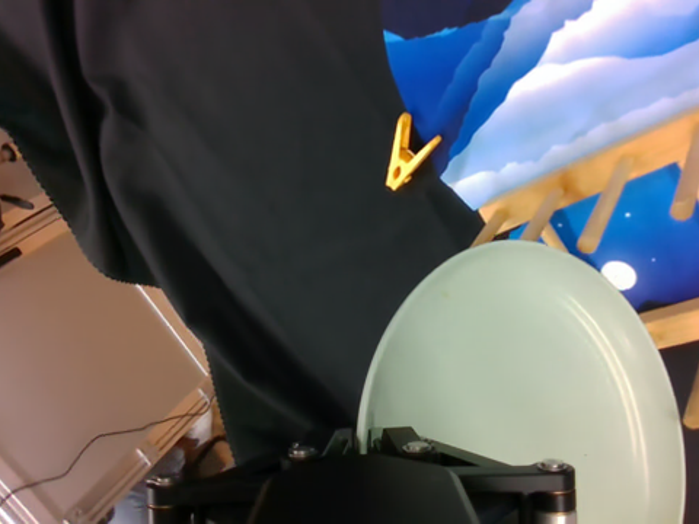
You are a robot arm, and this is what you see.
the spot at 111,150 depth (from camera): 61 cm
shallower of the spot at 15,249 and the spot at 315,54: the spot at 315,54
direct distance the spot at 296,93–the spot at 111,150: 22 cm
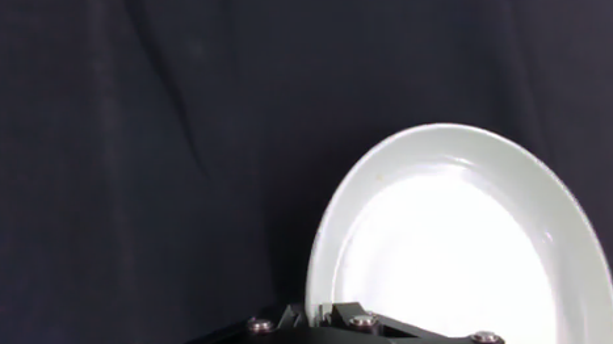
the spot at 122,271 depth (from camera): 27 cm
shallower of the spot at 345,267 and the spot at 221,89: the spot at 345,267
direct distance the spot at 95,302–the spot at 533,92: 29 cm
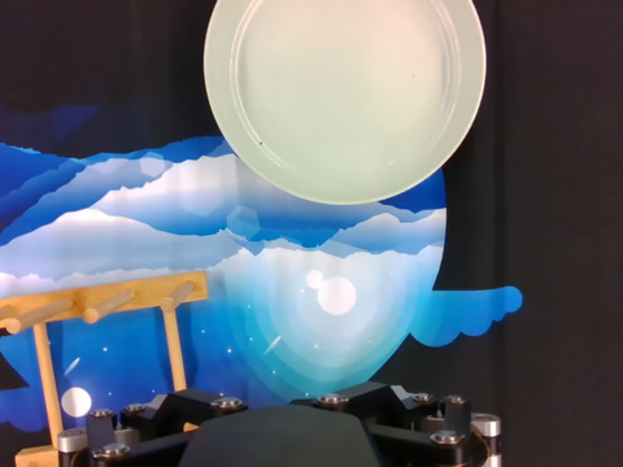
the spot at 191,107 depth (from camera): 44 cm
direct distance the spot at 539,352–the spot at 483,244: 9 cm
